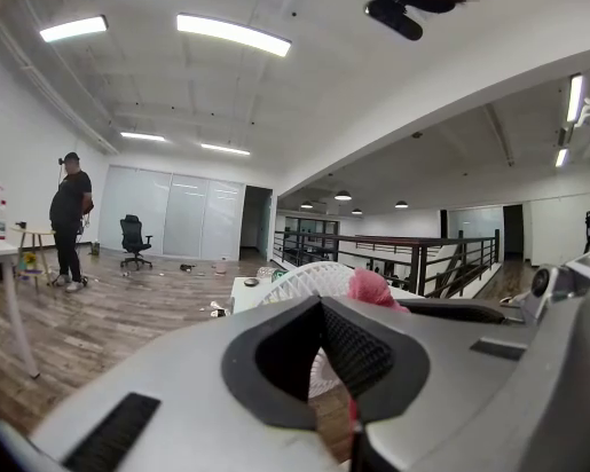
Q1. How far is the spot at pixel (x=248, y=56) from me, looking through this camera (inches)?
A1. Depth: 71.2 inches.

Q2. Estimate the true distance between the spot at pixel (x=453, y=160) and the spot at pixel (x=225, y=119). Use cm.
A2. 623.2 centimeters or so.

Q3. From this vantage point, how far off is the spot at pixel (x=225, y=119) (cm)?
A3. 363.2 centimeters.

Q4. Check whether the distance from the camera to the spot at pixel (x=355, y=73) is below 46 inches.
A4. Nope

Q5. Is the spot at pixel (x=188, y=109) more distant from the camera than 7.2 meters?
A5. Nope

